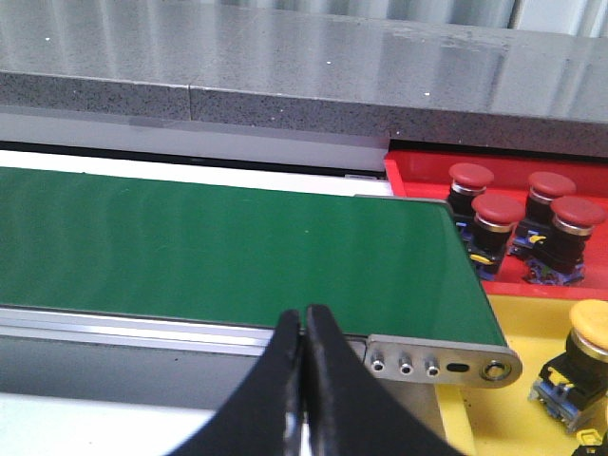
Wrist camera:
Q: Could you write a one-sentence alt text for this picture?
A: A green conveyor-like surface with a metal edge stands beside trays of dark, color-topped parts.
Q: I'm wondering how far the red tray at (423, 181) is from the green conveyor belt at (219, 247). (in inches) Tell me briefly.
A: About 12.5 inches.
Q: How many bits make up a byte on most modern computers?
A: Eight bits
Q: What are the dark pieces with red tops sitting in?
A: A red tray
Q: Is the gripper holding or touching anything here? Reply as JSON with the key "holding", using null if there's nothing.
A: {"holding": null}
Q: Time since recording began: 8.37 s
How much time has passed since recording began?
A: 8.37 s
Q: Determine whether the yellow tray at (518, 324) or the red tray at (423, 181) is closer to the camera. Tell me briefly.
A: The yellow tray is in front.
